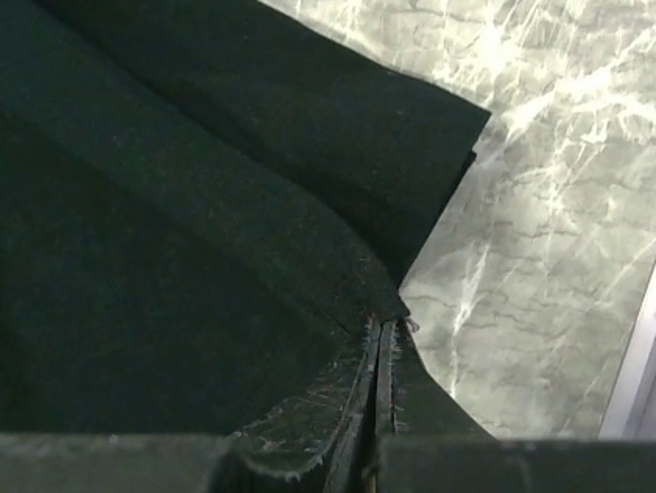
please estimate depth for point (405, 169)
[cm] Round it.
20 centimeters

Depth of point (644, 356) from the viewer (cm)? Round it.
20 centimeters

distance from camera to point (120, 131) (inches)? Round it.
8 inches

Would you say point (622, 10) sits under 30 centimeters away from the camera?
Yes

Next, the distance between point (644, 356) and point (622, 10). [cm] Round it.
12 centimeters

